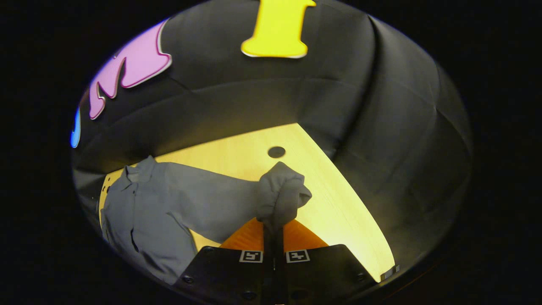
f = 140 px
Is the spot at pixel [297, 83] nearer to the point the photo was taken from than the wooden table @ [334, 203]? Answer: no
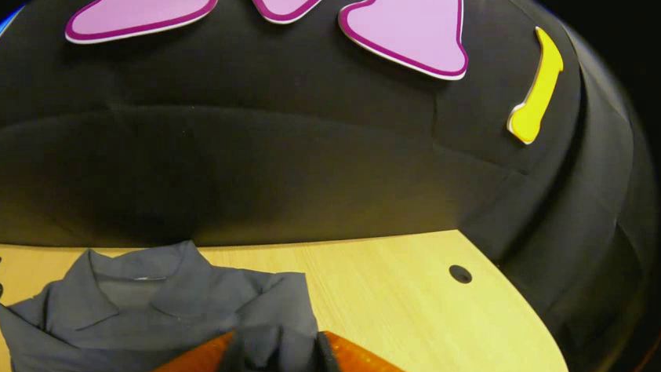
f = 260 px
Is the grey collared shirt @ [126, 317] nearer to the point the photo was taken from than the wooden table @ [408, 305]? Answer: yes
